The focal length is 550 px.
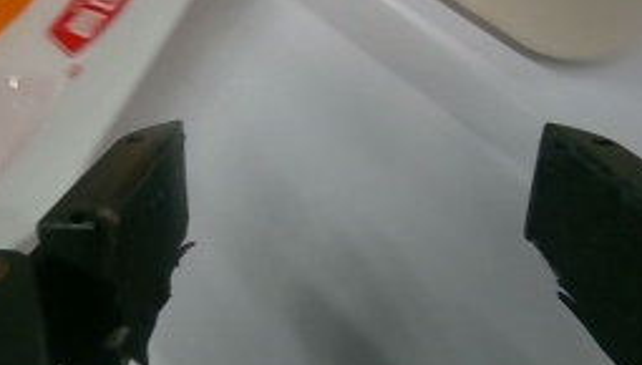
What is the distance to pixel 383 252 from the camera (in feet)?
0.49

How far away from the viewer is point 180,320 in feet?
0.47

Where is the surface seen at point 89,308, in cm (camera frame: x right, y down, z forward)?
(-3.0, 1.6, 7.2)

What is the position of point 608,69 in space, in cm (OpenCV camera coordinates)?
(8.9, -3.5, 16.9)

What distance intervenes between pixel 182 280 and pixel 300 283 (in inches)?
1.24

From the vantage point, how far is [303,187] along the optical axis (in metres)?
0.16

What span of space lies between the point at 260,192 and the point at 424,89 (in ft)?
0.20

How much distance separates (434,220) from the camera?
0.504ft

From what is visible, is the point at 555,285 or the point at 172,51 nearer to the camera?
the point at 555,285

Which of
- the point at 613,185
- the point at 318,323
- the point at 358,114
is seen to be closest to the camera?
the point at 613,185

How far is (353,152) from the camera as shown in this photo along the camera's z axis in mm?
161

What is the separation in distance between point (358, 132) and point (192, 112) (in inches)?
2.04

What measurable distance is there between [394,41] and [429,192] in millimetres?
53

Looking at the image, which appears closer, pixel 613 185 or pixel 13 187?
pixel 613 185

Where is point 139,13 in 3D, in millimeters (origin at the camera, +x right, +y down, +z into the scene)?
(-58, -54, 168)

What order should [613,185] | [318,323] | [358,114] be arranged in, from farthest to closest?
1. [358,114]
2. [318,323]
3. [613,185]

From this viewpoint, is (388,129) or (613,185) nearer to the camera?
(613,185)

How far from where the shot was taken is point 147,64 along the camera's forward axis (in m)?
0.16

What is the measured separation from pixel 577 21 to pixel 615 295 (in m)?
0.10

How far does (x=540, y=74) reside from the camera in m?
0.17

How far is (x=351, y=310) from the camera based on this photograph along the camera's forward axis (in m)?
0.14

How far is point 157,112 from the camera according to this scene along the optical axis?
0.553 ft

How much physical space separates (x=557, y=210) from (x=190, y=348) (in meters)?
0.09
